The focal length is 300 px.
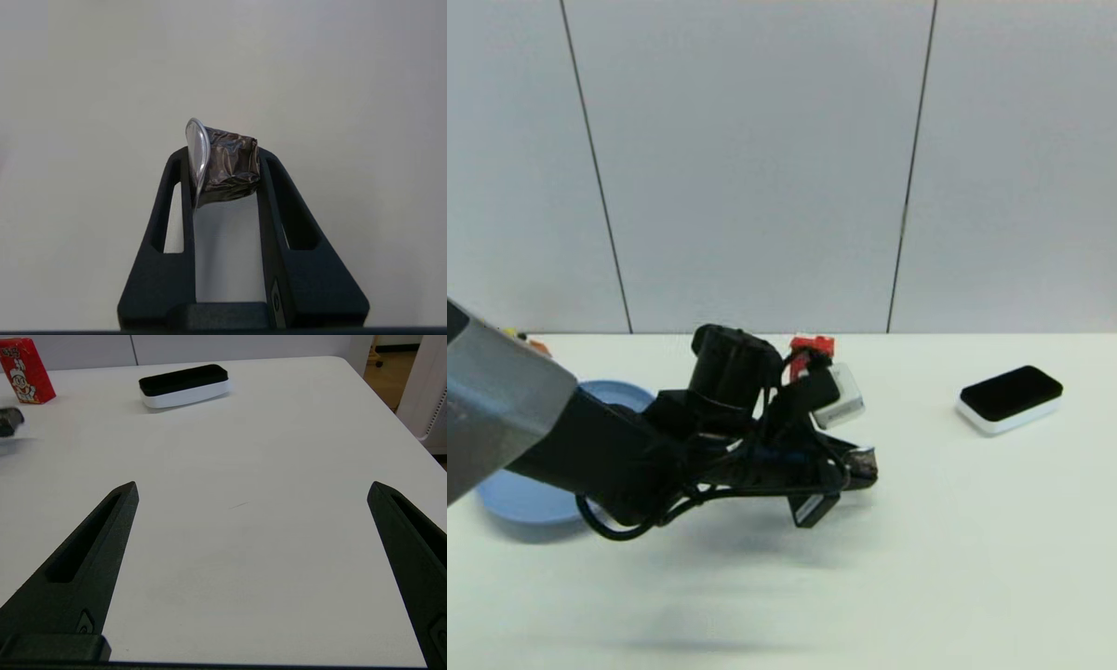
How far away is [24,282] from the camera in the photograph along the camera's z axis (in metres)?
0.135

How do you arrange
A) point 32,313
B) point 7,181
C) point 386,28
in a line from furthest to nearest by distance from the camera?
1. point 386,28
2. point 7,181
3. point 32,313

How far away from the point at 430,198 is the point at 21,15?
0.886ft

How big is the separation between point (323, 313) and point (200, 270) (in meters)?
0.077

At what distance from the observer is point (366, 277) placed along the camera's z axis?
12.9 cm

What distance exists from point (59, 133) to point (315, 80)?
14.4 cm

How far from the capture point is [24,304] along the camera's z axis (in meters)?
0.131

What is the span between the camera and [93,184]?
5.94 inches

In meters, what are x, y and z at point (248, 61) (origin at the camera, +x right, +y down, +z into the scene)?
(0.014, -0.060, 0.173)

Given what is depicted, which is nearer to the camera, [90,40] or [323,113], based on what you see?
[323,113]

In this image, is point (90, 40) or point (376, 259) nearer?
point (376, 259)

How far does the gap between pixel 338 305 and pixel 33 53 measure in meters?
0.218

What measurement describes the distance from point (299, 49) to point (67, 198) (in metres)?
0.151

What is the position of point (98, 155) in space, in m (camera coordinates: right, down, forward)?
(-0.067, -0.006, 0.157)

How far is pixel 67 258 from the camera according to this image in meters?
0.138

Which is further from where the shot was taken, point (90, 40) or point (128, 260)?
point (90, 40)

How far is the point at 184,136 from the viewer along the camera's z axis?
15.8cm

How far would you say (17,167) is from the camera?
0.157 meters

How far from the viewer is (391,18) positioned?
0.177 metres

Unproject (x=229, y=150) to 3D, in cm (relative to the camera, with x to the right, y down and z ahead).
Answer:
(0.2, -0.6, 10.7)

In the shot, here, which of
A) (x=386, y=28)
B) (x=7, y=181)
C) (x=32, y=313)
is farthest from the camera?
(x=386, y=28)

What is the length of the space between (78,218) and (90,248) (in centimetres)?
1.7

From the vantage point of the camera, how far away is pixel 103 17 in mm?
193
